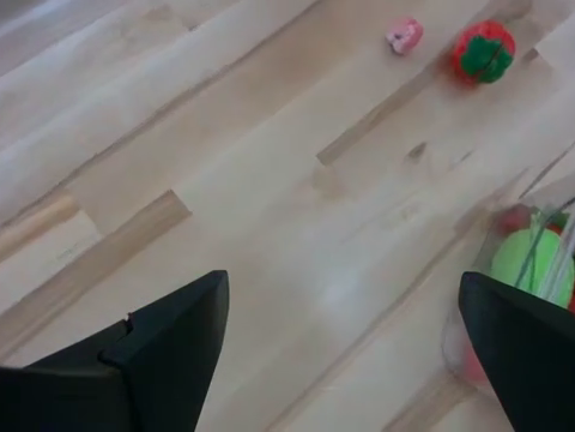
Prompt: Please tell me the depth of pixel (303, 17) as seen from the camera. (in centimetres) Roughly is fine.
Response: Around 31 centimetres.

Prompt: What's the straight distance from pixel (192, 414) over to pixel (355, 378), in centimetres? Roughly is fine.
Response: Around 20 centimetres.

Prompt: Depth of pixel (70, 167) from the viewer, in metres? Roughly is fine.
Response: Around 0.27 metres.

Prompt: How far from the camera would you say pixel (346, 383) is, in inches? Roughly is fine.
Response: Around 10 inches.

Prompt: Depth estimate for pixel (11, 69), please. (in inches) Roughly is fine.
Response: Around 11 inches.

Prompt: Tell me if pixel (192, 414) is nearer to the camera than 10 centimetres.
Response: Yes.

